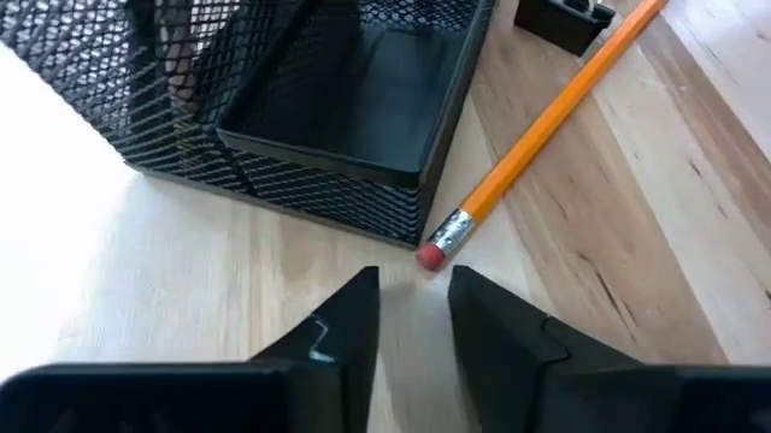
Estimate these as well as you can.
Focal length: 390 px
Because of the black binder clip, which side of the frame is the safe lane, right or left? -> Left.
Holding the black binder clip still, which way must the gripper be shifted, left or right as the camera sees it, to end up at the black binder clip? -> Right.
